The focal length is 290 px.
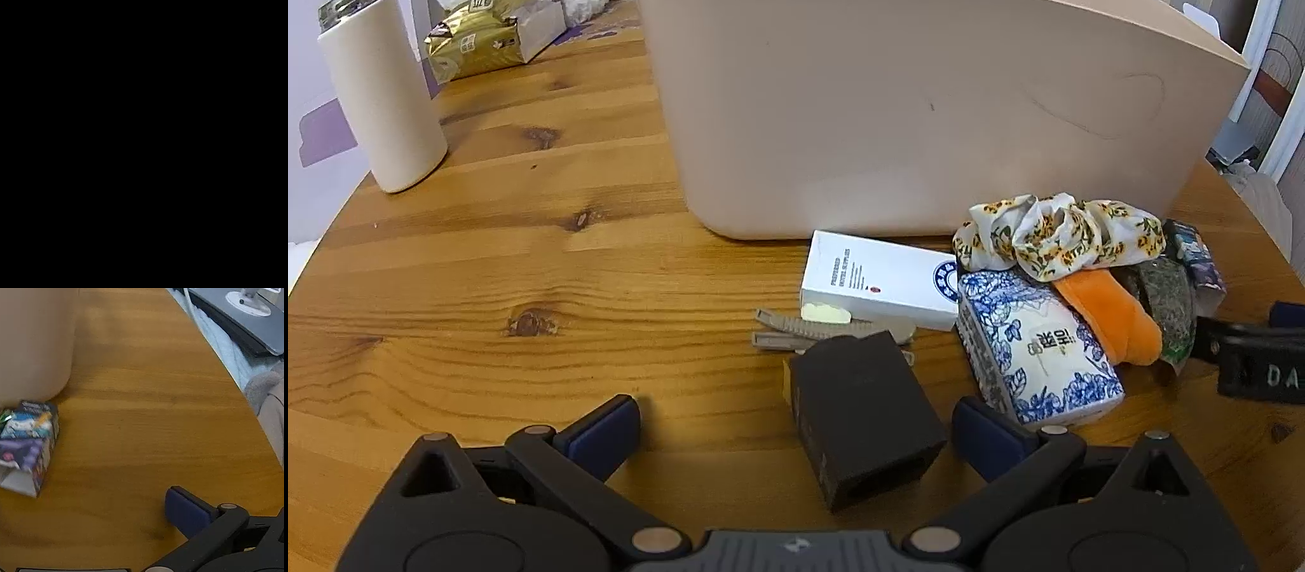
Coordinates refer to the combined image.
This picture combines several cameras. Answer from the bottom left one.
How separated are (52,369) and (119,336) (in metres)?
0.125

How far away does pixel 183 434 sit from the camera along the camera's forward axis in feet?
0.663

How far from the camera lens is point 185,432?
0.203 meters

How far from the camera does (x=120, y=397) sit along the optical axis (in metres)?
0.216

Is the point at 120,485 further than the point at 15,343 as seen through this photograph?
Yes

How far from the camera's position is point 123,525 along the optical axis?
0.149 m

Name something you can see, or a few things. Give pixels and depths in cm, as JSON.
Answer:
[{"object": "small purple carton", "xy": [29, 451], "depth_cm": 14.0}, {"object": "laptop", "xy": [243, 317], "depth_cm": 48.3}]

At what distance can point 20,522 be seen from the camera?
137 mm

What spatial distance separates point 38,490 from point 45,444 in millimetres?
25

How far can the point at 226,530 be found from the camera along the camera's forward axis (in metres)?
0.081

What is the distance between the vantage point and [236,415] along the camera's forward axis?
0.228 meters

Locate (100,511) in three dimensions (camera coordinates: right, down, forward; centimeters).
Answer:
(-2.1, 4.3, 15.1)

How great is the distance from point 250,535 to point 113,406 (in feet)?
0.468

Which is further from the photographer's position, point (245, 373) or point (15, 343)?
point (245, 373)

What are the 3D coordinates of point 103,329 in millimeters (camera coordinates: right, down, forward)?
(-36, -102, 283)

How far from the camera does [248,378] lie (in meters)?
0.452

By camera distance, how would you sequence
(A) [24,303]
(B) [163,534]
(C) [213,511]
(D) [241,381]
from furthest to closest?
1. (D) [241,381]
2. (B) [163,534]
3. (A) [24,303]
4. (C) [213,511]

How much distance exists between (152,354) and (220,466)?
12.7 cm
